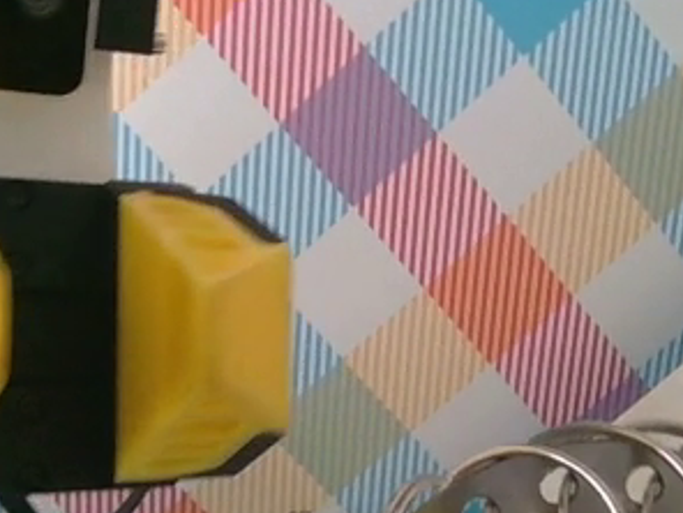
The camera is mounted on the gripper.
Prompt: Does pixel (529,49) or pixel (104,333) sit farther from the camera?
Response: Pixel (529,49).

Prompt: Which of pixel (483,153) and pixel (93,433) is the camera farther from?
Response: Pixel (483,153).

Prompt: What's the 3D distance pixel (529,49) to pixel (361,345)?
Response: 0.265m.

